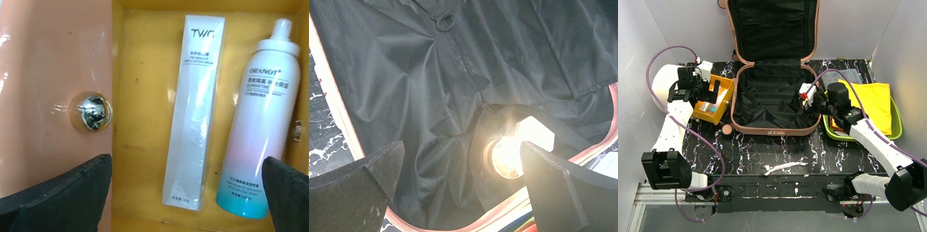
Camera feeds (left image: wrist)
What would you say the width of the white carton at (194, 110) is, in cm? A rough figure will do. 3cm.
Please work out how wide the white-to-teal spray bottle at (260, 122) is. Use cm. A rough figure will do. 4cm.
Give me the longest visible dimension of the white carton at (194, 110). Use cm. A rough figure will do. 16cm.
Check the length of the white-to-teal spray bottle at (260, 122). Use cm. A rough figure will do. 15cm.
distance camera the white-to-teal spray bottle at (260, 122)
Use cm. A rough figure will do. 19cm.
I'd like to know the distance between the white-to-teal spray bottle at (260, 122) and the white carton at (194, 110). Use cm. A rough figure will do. 5cm.
